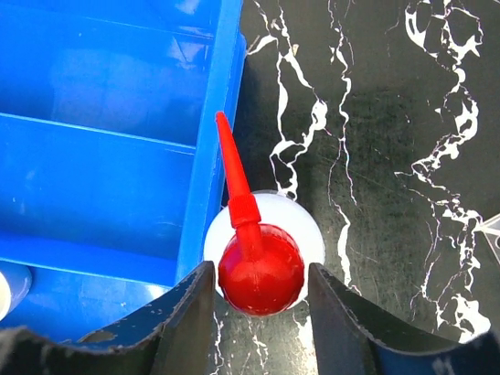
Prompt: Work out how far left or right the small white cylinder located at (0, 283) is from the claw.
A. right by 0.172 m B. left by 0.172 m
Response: B

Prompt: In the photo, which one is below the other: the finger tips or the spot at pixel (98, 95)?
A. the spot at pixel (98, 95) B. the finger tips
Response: B

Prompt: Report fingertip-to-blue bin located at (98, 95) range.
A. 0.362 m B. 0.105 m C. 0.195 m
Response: C

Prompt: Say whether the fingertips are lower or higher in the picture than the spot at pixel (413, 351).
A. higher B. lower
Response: A

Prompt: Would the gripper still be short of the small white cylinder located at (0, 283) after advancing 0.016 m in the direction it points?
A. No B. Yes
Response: B

